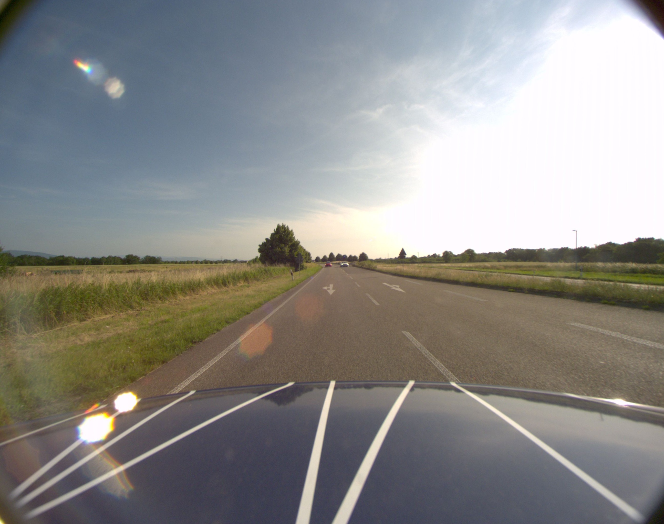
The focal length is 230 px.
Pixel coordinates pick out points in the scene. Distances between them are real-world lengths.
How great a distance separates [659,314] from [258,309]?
11342mm

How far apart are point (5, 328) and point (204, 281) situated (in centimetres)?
837

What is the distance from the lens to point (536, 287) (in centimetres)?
997

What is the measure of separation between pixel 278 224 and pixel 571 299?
4267 cm

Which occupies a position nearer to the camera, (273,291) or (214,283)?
(273,291)

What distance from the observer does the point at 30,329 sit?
5711 millimetres

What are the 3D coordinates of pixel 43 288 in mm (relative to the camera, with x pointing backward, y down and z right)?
(-6231, 648, -7745)

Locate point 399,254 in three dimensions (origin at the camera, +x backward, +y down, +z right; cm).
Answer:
(-2273, -101, 648)

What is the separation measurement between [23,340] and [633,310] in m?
15.9

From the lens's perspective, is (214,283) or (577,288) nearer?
(577,288)

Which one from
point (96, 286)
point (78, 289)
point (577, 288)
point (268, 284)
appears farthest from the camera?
point (268, 284)

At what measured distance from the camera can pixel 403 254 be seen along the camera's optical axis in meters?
22.9

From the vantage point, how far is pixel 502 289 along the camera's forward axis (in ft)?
35.3

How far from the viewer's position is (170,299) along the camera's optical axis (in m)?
10.4

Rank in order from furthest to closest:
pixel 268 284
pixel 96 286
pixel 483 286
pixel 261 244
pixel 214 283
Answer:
pixel 261 244 → pixel 268 284 → pixel 214 283 → pixel 483 286 → pixel 96 286

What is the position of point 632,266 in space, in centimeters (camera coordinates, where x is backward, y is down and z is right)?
(-2260, 18, 2901)

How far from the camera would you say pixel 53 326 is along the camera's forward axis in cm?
606

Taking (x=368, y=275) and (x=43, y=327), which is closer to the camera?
(x=43, y=327)

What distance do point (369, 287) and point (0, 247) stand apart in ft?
122

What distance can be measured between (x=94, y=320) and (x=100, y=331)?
4.76 ft

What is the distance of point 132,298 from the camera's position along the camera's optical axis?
8566mm

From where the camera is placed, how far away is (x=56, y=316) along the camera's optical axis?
620 cm

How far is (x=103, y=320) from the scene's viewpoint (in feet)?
24.1
